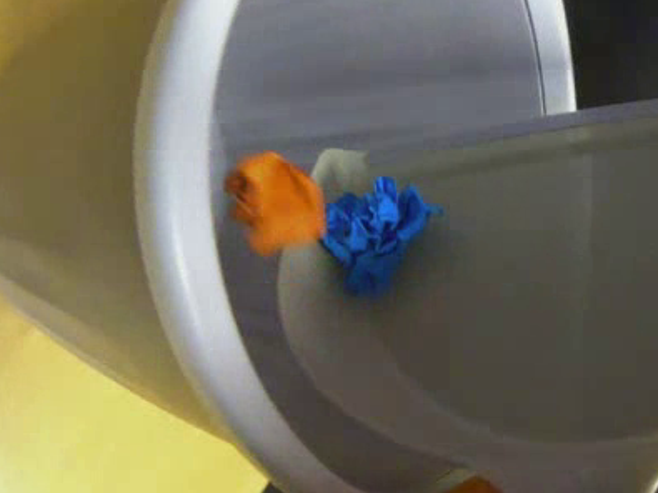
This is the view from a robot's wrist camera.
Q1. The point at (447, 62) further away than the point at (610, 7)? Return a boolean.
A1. false

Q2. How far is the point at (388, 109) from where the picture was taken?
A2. around 23.5 centimeters

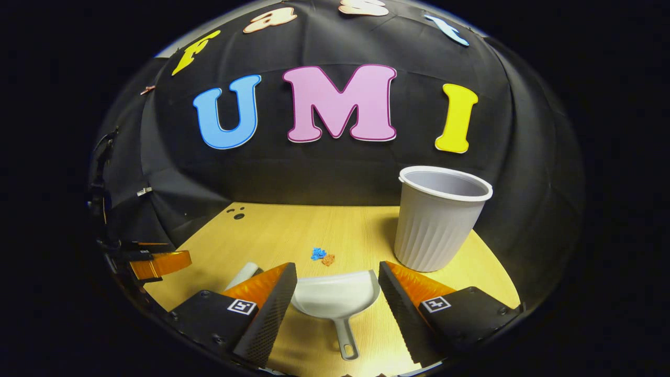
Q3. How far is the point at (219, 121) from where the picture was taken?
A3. around 47.4 centimeters

